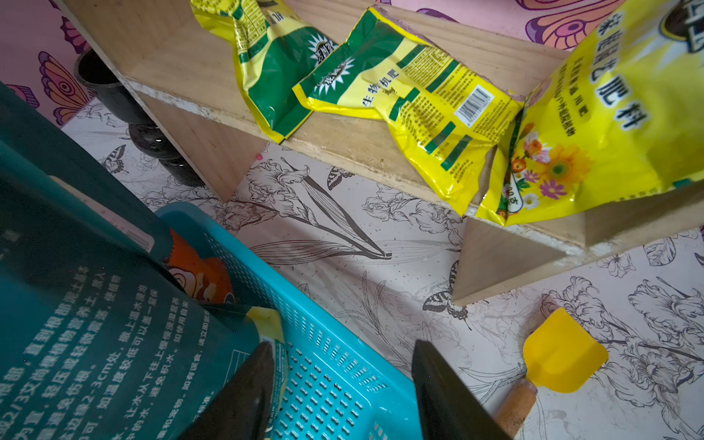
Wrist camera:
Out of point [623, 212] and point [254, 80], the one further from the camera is point [254, 80].
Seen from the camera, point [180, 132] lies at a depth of 283 mm.
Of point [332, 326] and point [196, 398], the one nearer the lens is point [196, 398].
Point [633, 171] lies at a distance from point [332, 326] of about 223 mm.
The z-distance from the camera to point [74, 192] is 179 mm.
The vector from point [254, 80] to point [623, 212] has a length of 242 mm.
